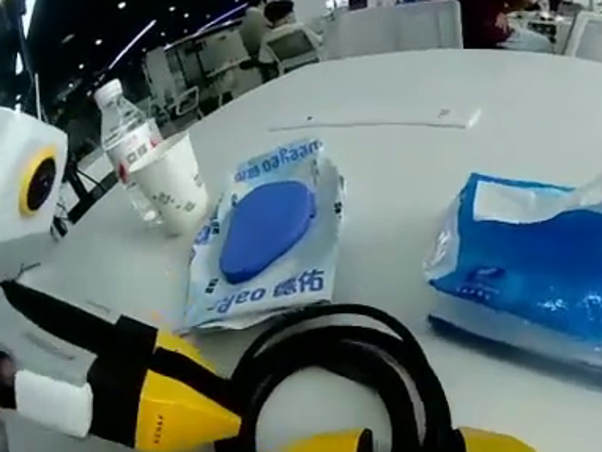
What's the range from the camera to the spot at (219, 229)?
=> Around 0.288 metres.
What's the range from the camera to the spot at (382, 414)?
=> Around 0.125 metres.
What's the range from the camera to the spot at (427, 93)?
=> Around 0.450 metres.
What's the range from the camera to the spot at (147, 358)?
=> Around 0.153 metres.
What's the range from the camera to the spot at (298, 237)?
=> Around 0.227 metres.
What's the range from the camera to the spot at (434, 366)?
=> Around 0.131 metres.
